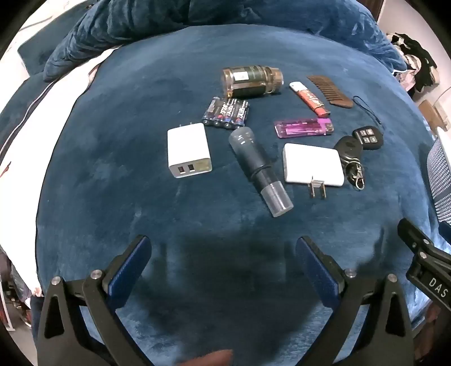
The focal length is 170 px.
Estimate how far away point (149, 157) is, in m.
0.181
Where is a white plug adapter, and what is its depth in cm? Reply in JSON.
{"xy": [313, 165], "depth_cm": 15.5}
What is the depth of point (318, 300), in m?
0.116
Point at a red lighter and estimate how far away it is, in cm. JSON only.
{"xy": [309, 98], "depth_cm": 20.4}
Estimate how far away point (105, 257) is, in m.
0.137
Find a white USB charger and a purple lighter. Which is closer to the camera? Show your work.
White USB charger: pixel (188, 150), depth ≈ 15.9 cm
Purple lighter: pixel (303, 127), depth ≈ 18.4 cm
Comparison: 15.9 < 18.4
Answer: white USB charger
